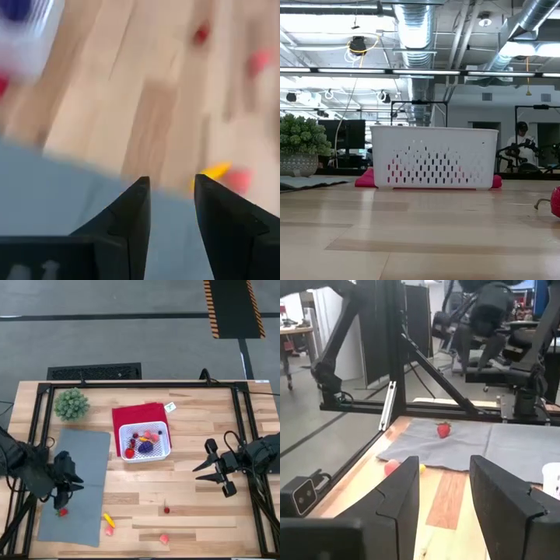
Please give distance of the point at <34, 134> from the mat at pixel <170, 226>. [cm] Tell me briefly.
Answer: 18.8 cm
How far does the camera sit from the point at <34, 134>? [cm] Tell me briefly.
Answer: That's 28.8 cm.
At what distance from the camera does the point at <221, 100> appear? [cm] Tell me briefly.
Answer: It's about 37.5 cm away.
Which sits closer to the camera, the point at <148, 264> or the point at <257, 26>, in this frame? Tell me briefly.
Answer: Closer: the point at <148, 264>
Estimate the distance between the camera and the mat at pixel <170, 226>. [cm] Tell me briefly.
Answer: The mat at pixel <170, 226> sits about 28.7 cm away.
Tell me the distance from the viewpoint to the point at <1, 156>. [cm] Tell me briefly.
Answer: It's 26.9 cm away.
